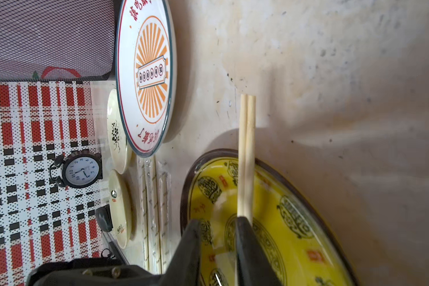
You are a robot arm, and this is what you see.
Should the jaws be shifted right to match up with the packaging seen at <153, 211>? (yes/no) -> No
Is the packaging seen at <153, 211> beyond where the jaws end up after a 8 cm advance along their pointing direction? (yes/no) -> Yes
